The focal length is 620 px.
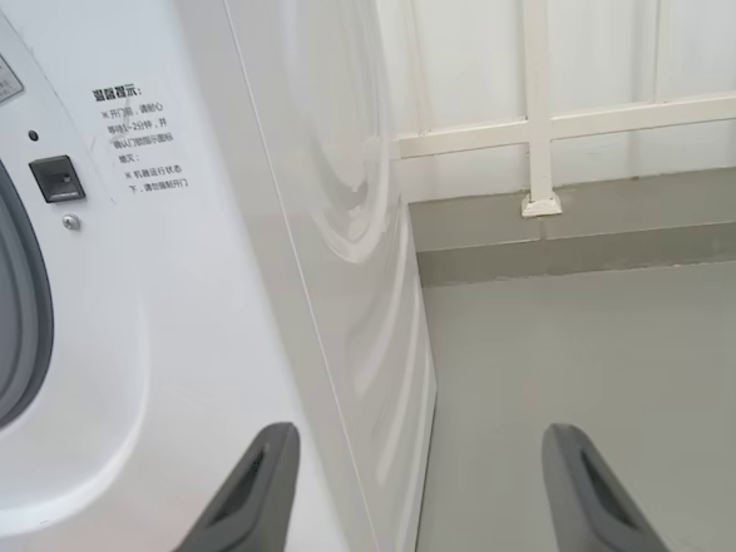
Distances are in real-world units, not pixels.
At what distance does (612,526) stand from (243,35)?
12.34 inches

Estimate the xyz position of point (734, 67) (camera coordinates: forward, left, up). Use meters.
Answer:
(1.168, -0.667, 0.379)

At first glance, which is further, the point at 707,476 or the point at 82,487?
the point at 707,476

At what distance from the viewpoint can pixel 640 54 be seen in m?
1.200

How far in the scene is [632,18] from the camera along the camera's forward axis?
1.178m

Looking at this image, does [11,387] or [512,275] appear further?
[512,275]

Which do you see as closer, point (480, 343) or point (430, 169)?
point (480, 343)

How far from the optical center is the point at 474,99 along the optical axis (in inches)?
50.95

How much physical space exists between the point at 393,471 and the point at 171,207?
0.354m

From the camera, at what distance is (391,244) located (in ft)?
2.177

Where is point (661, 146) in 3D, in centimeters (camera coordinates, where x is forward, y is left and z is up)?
(132.6, -61.2, 26.9)

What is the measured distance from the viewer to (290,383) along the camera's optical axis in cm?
35.1

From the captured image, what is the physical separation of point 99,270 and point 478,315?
81.7 cm

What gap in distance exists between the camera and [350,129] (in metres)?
0.533

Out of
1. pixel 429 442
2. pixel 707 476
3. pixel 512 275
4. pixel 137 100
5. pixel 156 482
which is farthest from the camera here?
pixel 512 275

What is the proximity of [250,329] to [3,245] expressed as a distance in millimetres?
149

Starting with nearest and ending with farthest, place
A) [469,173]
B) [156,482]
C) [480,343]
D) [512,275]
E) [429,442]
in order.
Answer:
[156,482], [429,442], [480,343], [512,275], [469,173]

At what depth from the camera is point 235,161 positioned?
0.311 meters

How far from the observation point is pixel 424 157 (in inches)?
53.99

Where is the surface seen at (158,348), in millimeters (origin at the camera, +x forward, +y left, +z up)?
(353, 119, -41)

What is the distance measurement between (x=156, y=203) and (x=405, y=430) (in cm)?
40.2

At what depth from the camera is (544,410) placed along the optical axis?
817 millimetres

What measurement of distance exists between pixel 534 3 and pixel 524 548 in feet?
2.970
